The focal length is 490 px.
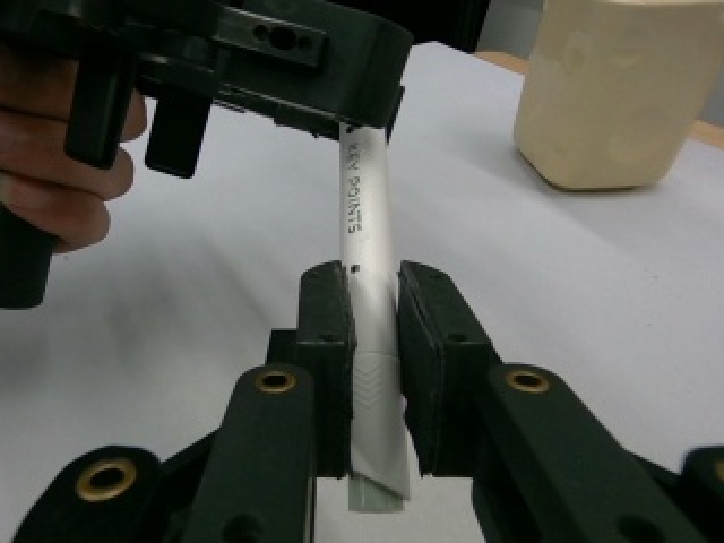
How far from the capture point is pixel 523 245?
0.277 meters

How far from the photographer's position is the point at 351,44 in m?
0.110

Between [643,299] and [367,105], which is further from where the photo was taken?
[643,299]

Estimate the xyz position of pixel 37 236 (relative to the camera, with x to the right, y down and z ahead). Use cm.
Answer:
(-11.0, -1.2, 15.9)

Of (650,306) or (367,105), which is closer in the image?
(367,105)

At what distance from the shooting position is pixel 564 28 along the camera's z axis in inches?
11.02

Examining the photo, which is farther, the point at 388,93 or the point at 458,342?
the point at 388,93

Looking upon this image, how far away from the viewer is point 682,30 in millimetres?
256

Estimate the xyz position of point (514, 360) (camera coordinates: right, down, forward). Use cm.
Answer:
(6.4, 3.8, 21.4)

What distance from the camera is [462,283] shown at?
0.251 meters

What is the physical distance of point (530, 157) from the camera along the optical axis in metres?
0.336

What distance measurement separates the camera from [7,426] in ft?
0.579

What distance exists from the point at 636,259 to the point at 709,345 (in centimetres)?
6.0

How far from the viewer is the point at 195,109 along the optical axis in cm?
16.8

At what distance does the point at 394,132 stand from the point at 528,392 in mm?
345

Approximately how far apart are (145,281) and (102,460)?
0.205 metres

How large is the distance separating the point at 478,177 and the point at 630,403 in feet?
0.592

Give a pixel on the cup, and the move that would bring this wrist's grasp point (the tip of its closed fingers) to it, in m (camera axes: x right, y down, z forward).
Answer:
[627,93], offset (0.141, -0.102, 0.160)
